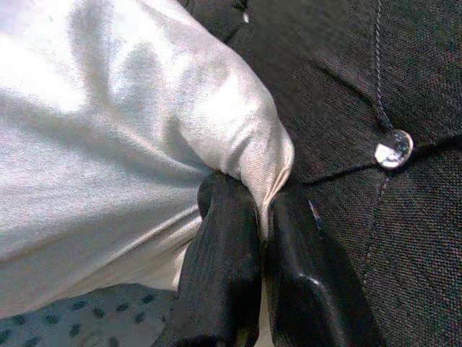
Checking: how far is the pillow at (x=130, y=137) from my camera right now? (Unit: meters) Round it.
The depth is 0.09 m.
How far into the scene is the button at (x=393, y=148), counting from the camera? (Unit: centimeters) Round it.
Somewhere near 12 cm.
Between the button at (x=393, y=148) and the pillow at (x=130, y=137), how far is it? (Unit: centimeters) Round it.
~10 cm
